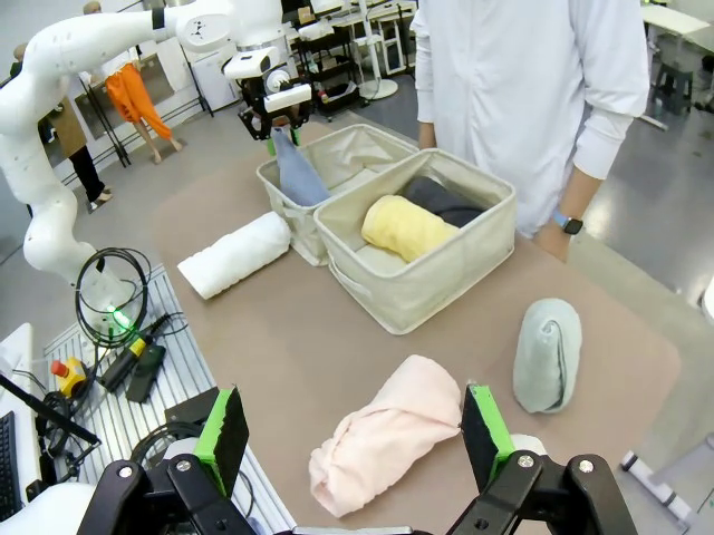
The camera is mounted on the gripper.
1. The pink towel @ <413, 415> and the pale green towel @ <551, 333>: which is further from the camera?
The pink towel.
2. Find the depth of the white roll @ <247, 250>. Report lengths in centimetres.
74.6 centimetres.
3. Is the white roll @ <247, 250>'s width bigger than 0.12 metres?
No.
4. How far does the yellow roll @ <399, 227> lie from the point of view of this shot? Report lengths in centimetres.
68.2 centimetres.
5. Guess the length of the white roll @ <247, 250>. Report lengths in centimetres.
21.6 centimetres.
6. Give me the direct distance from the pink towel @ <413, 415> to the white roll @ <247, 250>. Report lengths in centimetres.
45.3 centimetres.
